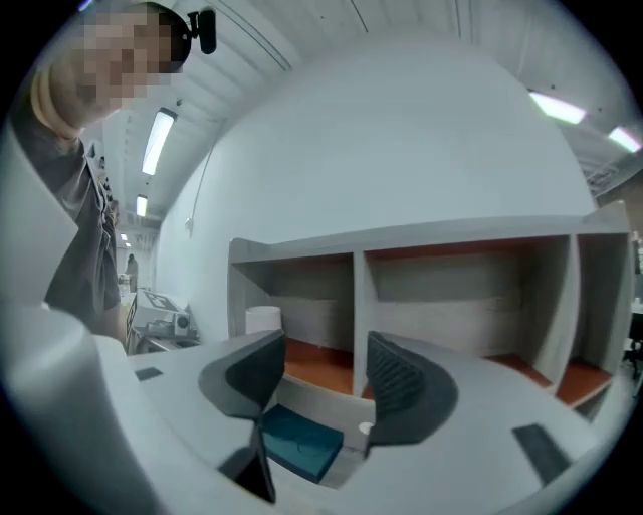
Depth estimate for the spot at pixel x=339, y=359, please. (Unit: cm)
about 29.0cm
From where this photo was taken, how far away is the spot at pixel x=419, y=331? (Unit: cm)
about 24.9cm
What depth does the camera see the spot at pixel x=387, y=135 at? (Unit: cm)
about 31.5cm
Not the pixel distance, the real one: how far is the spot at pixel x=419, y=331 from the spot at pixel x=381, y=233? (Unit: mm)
about 208mm
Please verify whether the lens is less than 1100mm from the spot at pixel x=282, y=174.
yes
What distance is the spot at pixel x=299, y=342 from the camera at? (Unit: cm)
about 37.9cm
